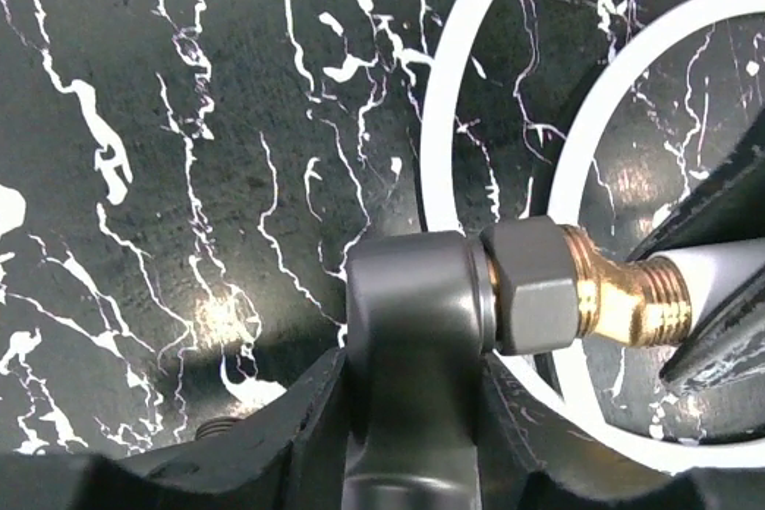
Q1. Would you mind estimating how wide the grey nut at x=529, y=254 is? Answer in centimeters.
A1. ~1.4 centimeters

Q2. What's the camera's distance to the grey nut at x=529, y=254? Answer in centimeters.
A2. ~10.6 centimeters

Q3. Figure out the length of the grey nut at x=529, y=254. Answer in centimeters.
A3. ~2.5 centimeters

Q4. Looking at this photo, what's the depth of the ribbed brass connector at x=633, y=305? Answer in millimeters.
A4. ~112 millimeters

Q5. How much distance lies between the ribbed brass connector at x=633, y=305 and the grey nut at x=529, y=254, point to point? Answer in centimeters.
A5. ~2.4 centimeters

